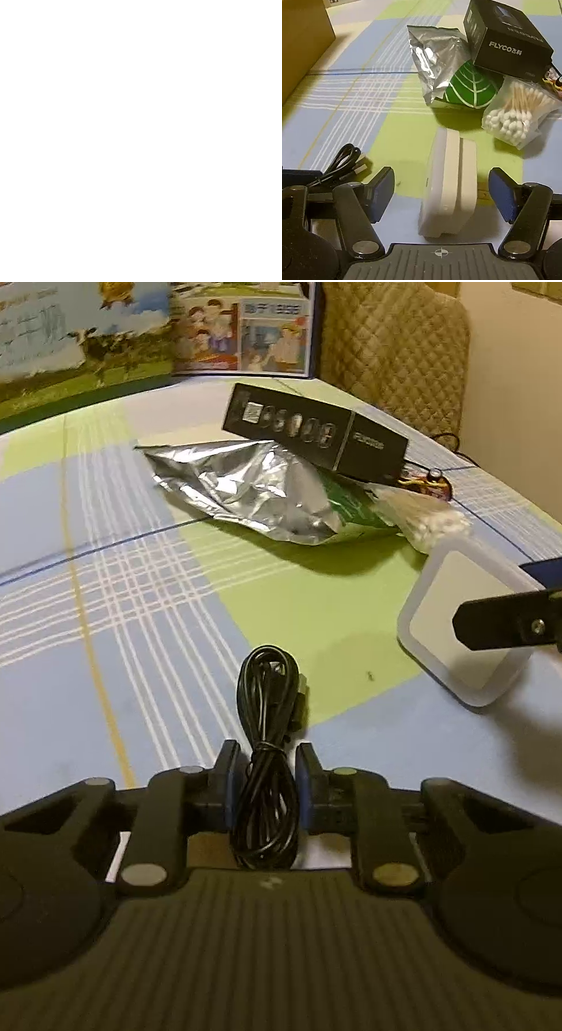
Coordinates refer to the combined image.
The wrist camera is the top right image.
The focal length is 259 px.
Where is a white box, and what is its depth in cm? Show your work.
Position in the image: (449, 183)
Edges: (426, 181), (476, 190)
Span in the image = sqrt((476 - 426)^2 + (190 - 181)^2) = 51 px
True span ≈ 2.6 cm
Distance = focal length * true span / span in the image = 259 * 2.6 / 51 = 13.2 cm
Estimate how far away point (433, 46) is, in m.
0.32
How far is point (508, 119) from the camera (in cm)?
21.1
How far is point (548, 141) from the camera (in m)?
0.23
